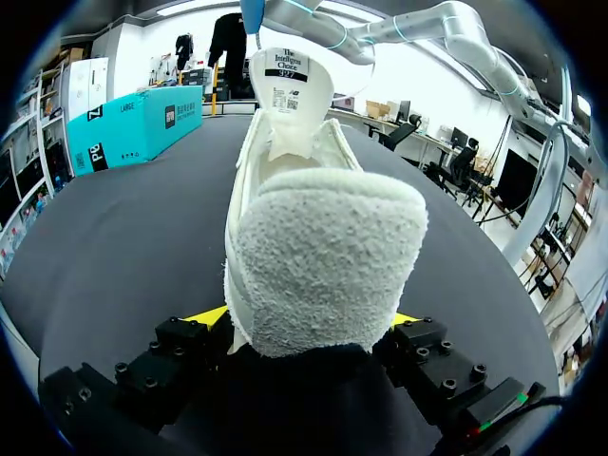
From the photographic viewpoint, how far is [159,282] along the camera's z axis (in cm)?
12.9

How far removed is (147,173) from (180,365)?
354 mm

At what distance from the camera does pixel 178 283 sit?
13.4cm

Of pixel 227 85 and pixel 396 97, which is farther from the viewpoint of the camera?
pixel 396 97

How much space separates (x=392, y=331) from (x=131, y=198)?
32.7cm

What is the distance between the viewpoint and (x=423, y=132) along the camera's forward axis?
2.88 metres

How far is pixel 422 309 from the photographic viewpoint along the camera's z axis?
0.481 ft

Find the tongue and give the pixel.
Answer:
(290, 82)

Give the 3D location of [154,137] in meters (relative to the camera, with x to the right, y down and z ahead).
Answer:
(-0.313, -0.203, 0.303)

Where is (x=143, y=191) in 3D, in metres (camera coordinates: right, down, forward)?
(-0.233, -0.061, 0.223)

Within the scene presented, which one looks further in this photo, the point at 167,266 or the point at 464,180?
the point at 464,180

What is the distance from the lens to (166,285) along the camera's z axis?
5.10 inches

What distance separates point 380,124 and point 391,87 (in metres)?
0.94

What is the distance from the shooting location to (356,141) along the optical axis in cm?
61.4

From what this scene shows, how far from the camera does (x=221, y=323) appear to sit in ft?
0.27

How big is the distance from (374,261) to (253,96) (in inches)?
113.04

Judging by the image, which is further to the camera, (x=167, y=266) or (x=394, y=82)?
(x=394, y=82)

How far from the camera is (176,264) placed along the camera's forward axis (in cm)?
14.7
